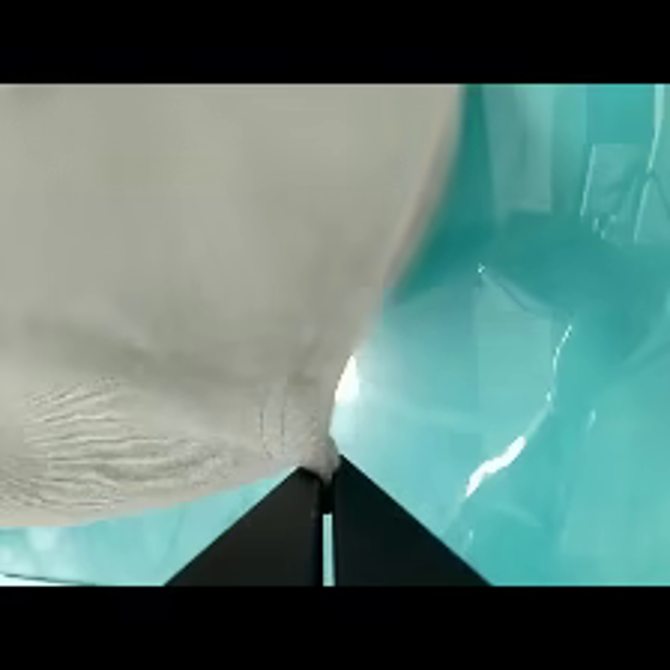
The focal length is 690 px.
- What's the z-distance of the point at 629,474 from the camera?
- About 24.7 centimeters from the camera.
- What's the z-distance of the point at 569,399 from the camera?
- About 24.5 centimeters from the camera.
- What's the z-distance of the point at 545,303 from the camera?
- About 23.6 centimeters from the camera.
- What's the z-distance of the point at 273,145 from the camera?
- About 24.7 centimeters from the camera.
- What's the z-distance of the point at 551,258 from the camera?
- About 23.1 centimeters from the camera.
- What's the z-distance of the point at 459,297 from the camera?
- About 24.6 centimeters from the camera.
